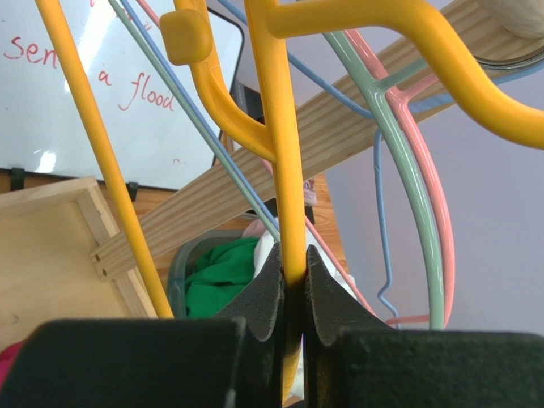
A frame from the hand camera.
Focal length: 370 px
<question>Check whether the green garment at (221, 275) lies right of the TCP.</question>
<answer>No</answer>
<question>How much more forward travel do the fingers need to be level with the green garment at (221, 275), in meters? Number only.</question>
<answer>0.189</answer>
